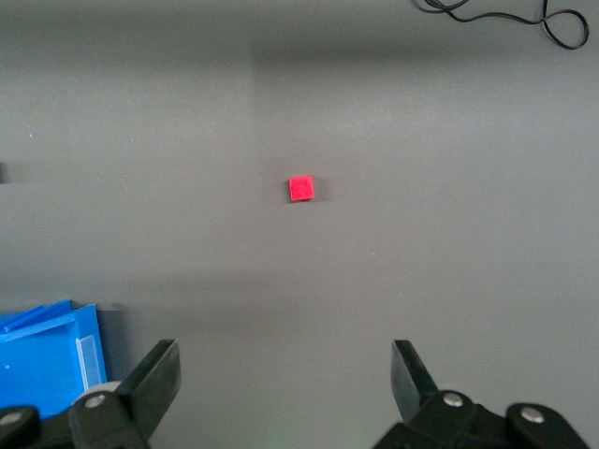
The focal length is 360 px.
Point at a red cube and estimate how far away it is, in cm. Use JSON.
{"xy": [301, 188], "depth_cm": 57.7}
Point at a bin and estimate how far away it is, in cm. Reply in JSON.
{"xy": [57, 355], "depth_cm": 67.3}
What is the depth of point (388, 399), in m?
0.668
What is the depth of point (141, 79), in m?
0.595
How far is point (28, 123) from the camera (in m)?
0.617
